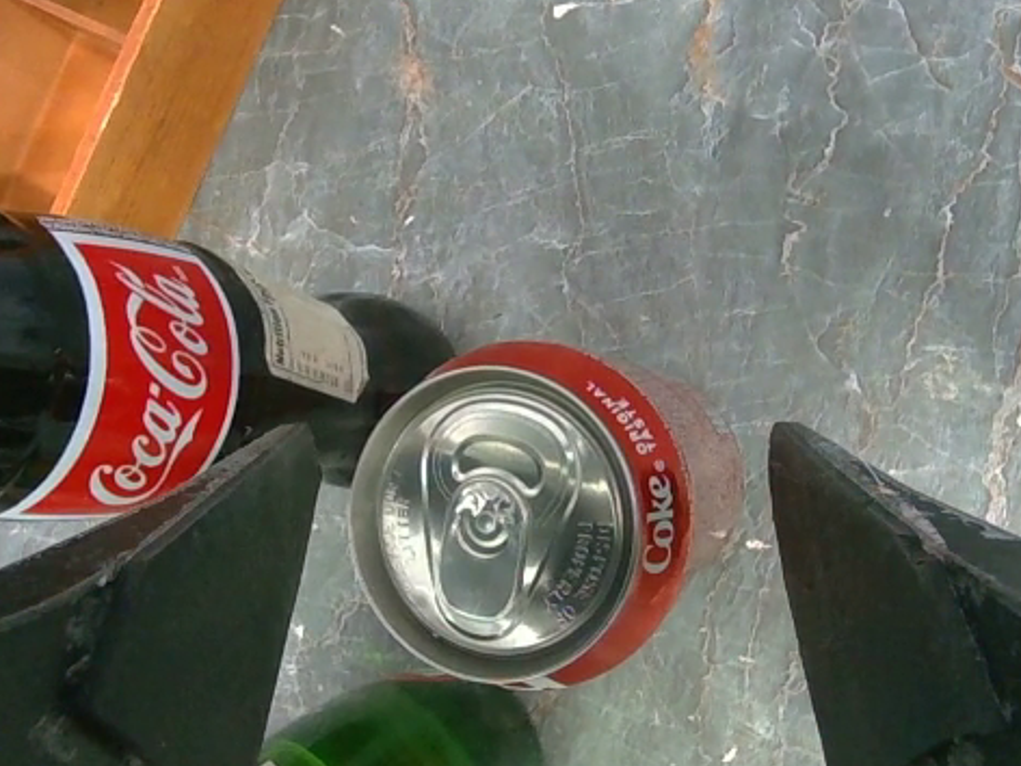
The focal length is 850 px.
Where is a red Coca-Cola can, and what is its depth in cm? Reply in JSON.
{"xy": [541, 496], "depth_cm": 14.3}
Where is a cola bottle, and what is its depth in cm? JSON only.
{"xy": [50, 366], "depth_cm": 13.5}
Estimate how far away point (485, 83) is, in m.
0.28
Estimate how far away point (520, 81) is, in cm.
27.9
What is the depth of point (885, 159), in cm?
23.9
